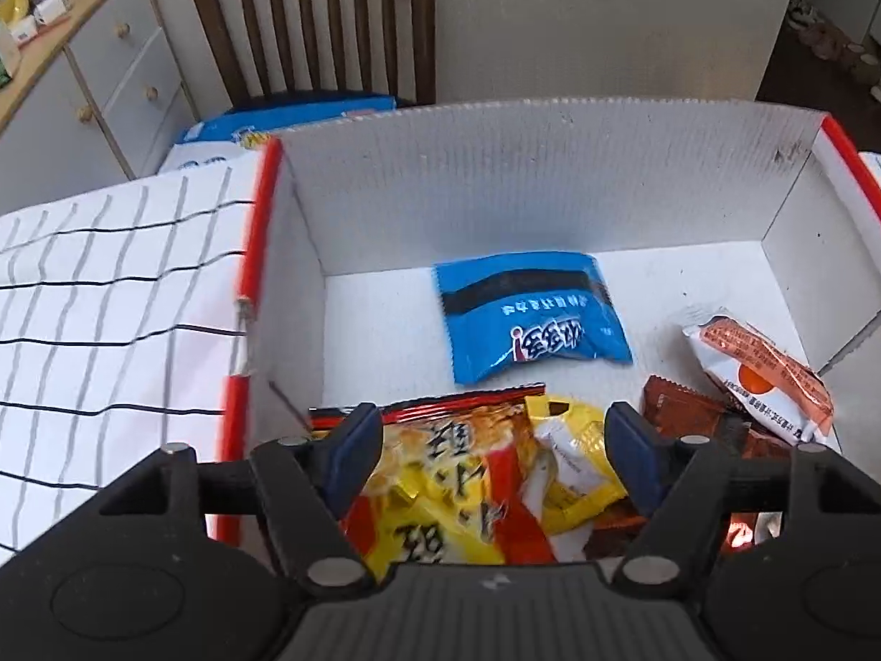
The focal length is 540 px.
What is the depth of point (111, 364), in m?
0.26
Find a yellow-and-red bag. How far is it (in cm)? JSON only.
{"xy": [458, 481], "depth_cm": 18.7}
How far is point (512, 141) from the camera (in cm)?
23.5
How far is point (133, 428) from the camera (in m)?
0.23
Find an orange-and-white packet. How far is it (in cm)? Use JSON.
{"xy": [762, 374], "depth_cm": 21.4}
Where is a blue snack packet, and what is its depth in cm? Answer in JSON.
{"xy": [533, 319], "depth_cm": 25.3}
